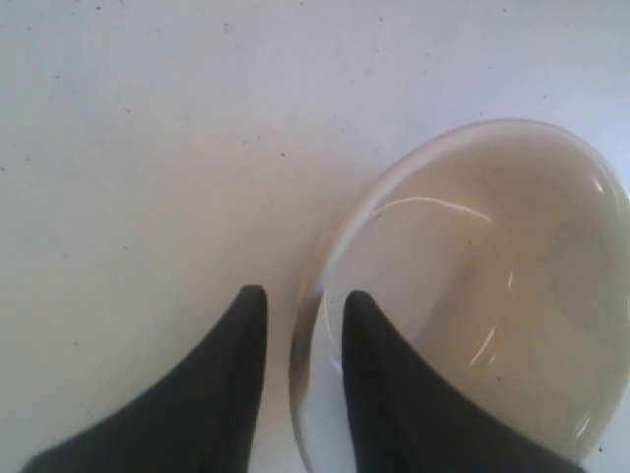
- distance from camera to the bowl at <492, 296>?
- Maybe 183 mm.
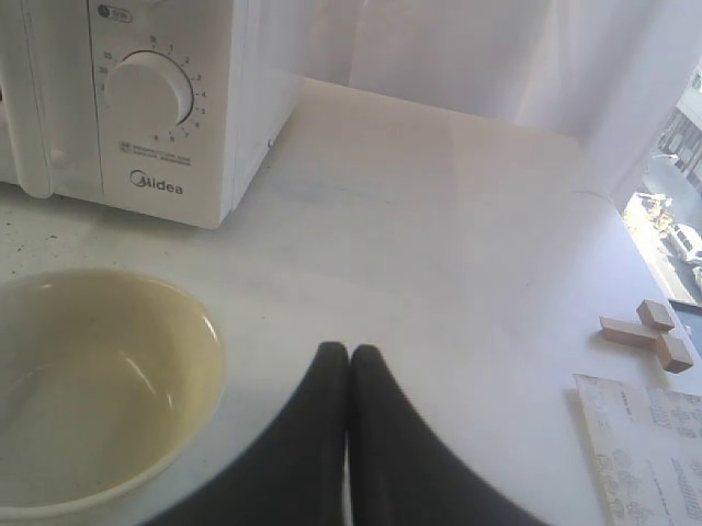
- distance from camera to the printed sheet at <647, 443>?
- Maybe 320 mm.
